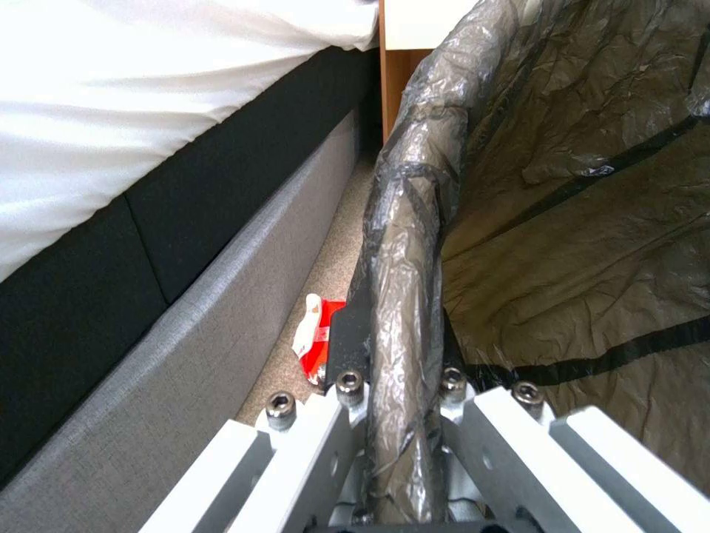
- I need to know if the spot at (74, 492) is closer than 70 cm to the camera. (yes/no)
- Yes.
- What is the depth value of the spot at (230, 46)? (Unit: cm)
- About 46.0 cm.
- If I drew a straight line from the spot at (293, 323) to the spot at (143, 329), how long would it be? (Unit: cm)
- About 31.1 cm.
